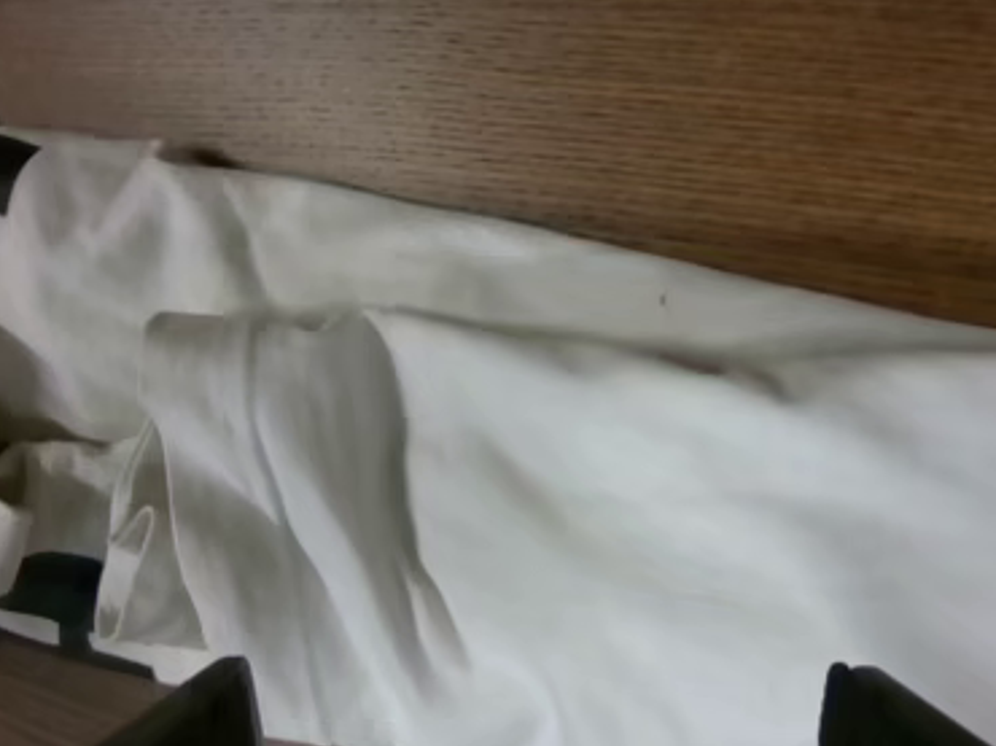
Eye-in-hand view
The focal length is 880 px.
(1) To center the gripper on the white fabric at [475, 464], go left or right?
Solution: Pretty sure it's left.
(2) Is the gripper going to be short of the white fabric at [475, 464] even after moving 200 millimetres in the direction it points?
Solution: no
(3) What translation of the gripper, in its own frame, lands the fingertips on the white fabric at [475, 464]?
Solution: Shift 19 millimetres left, 25 millimetres down and 95 millimetres forward.
